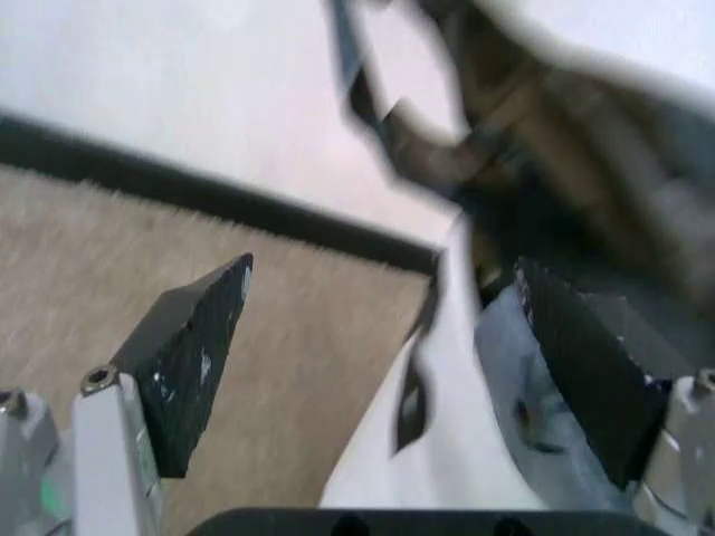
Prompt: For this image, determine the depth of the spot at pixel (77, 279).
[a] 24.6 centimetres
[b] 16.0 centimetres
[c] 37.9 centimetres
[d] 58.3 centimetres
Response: c

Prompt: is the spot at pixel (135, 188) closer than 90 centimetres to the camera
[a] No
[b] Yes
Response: b

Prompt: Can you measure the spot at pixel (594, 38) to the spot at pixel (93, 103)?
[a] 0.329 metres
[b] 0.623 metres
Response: b

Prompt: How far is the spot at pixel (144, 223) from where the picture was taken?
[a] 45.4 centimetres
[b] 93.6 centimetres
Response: a

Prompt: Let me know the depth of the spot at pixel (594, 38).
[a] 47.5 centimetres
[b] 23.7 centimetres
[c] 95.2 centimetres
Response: a

